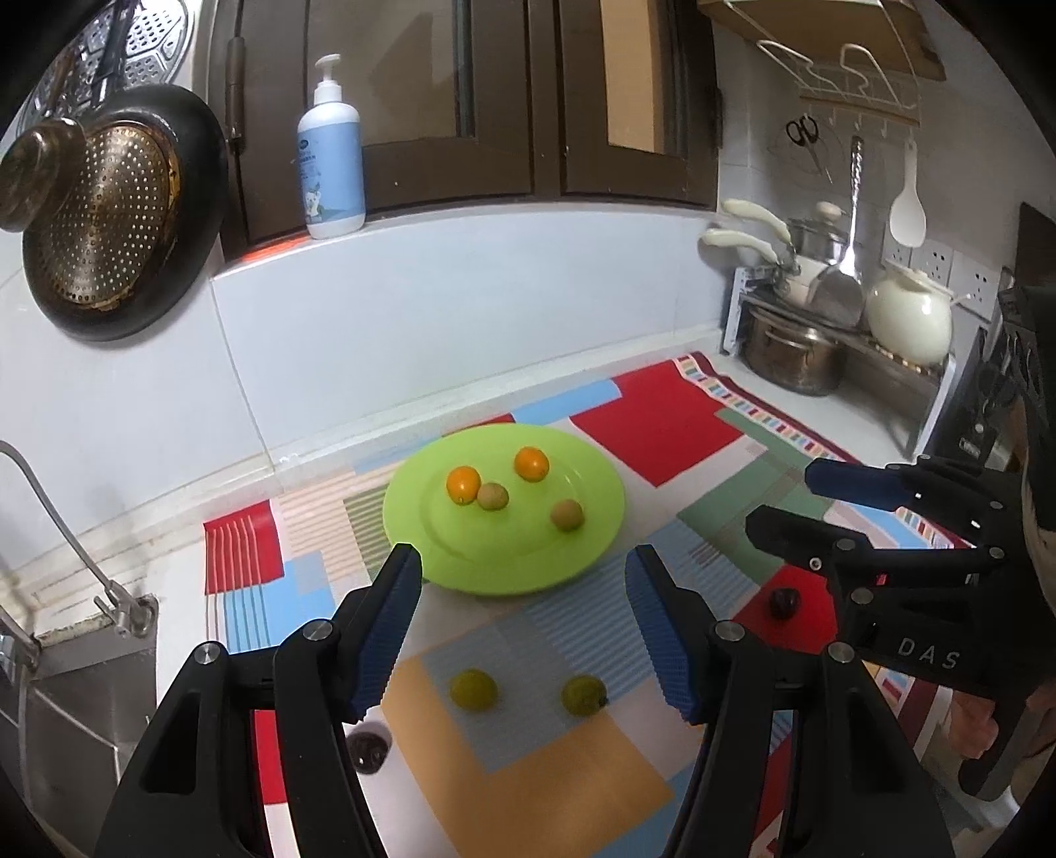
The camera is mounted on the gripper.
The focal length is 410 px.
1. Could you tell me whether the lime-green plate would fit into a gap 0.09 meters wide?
No.
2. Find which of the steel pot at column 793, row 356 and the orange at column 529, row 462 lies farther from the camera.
The steel pot.
